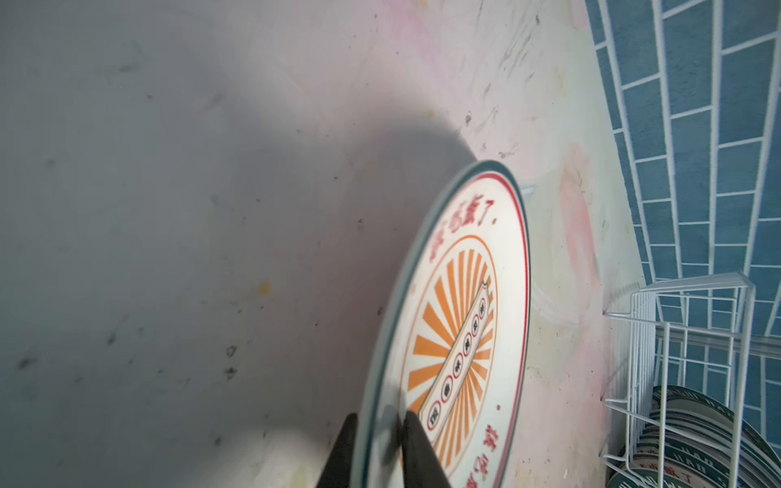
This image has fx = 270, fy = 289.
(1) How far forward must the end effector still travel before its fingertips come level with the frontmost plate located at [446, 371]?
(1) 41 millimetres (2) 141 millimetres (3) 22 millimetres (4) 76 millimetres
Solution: 1
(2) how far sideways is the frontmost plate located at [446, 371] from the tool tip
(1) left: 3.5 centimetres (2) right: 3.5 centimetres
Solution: 2
